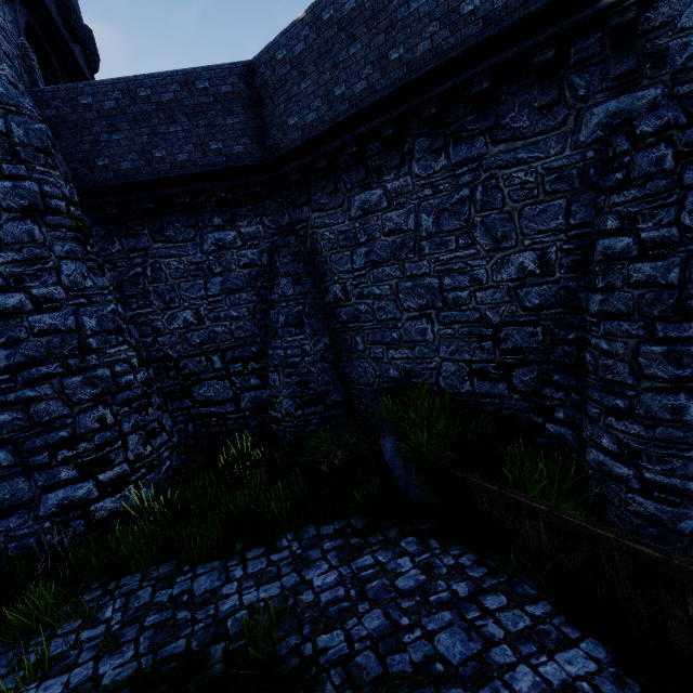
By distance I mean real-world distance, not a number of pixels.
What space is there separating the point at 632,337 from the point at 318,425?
24.1 feet

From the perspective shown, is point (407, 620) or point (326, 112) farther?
point (326, 112)

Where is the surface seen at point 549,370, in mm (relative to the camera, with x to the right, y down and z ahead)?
(4065, 488, 6938)

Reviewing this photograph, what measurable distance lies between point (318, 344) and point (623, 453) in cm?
708

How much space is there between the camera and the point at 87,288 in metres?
7.84

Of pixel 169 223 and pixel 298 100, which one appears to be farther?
pixel 169 223

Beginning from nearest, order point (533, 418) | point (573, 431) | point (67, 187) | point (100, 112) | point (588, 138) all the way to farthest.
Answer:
point (588, 138) → point (573, 431) → point (533, 418) → point (67, 187) → point (100, 112)

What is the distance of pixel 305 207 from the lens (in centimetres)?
991

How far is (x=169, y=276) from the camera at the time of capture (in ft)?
34.1

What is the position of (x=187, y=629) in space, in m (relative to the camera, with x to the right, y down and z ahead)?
(-2.21, 3.95, 4.84)

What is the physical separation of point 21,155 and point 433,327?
31.6ft

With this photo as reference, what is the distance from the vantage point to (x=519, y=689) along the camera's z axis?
10.9ft

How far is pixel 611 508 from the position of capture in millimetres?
5609

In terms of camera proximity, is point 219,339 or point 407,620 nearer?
point 407,620

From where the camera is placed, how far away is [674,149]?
489cm

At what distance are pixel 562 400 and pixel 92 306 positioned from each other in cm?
1012

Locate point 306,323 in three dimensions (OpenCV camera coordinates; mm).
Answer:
(-1138, -670, 9977)

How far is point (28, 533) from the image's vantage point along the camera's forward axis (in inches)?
279

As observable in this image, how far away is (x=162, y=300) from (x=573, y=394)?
1083cm

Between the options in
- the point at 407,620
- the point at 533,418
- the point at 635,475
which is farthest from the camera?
the point at 533,418

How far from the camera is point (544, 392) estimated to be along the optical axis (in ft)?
23.1

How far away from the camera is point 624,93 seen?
5.38 metres

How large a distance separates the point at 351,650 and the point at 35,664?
441 cm
